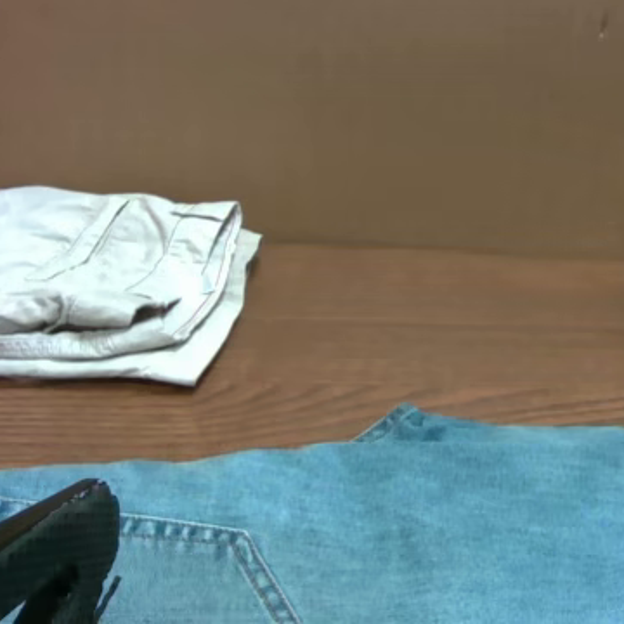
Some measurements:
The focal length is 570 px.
lateral and vertical end effector move to the jeans at [453, 520] ... 0.036 metres right, 0.163 metres down
forward reach from the gripper tips to the off-white cloth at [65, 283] ... 0.314 metres
the off-white cloth horizontal offset from tool tip ... 0.241 metres left
fingertip plane to the jeans at [453, 520] ... 0.154 metres
